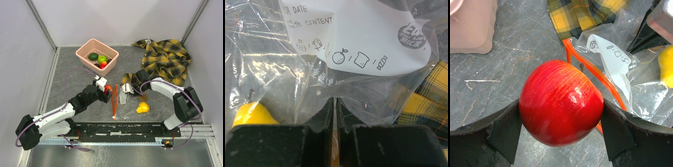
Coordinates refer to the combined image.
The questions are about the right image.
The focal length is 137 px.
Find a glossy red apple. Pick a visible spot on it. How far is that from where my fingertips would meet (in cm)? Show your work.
Where the fingertips would meet: pixel (561, 100), depth ~ 14.9 cm
Glossy red apple: pixel (561, 102), depth ~ 10.3 cm
Forward = object depth - fingertip depth = 10.3 - 14.9 = -4.6 cm
Right of the fingertips ~ 0.1 cm
Down from the fingertips ~ -0.4 cm
Distance = sqrt(forward**2 + right**2 + down**2) = sqrt((-4.6)**2 + 0.1**2 + (-0.4)**2) = 4.6 cm
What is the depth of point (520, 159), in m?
0.242
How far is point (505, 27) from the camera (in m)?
0.307
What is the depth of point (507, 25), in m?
0.308
